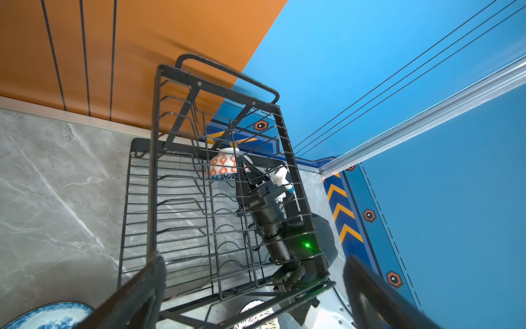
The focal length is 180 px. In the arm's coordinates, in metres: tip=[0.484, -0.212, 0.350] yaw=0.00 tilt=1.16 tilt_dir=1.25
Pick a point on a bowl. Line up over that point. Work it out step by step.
Bowl: pixel (222, 166)
Spot straight below the gripper: (141, 287)
Gap right in the image ~ 0.068 m
Gap up in the image ~ 0.186 m
Image right, in the arm's axes = (cos(yaw), sin(yaw)) = (cos(0.00), sin(0.00)) = (1.000, 0.000)
Image up, in the arm's axes = (-sin(yaw), cos(yaw)) = (0.000, 1.000)
Move = gap right * image right + gap up * image up = 0.068 * (1.000, 0.000) + 0.186 * (0.000, 1.000) = (0.068, 0.186) m
New position = tip + move = (0.484, -0.212) + (0.068, 0.186) = (0.552, -0.026) m
Distance to move = sqrt(0.068**2 + 0.186**2) = 0.198 m
Lined up before the move (within 0.02 m)? 0.198 >= 0.02, so no
